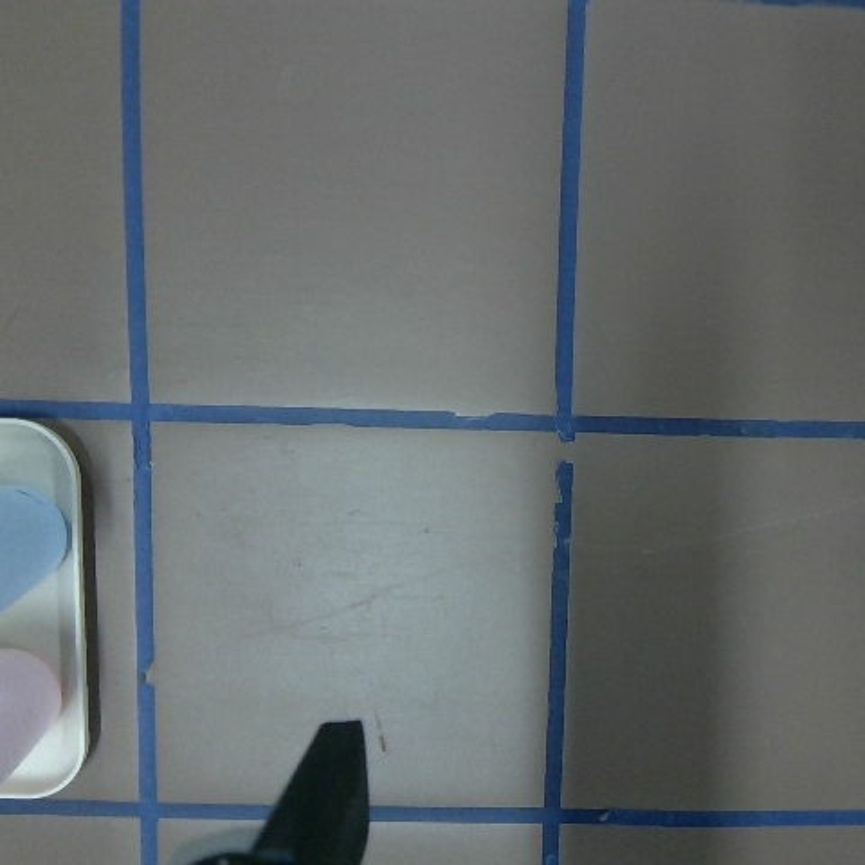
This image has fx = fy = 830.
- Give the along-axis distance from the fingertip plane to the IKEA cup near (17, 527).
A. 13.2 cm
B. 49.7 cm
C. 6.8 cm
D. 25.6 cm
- D. 25.6 cm
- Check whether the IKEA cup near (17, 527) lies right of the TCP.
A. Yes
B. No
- B. No
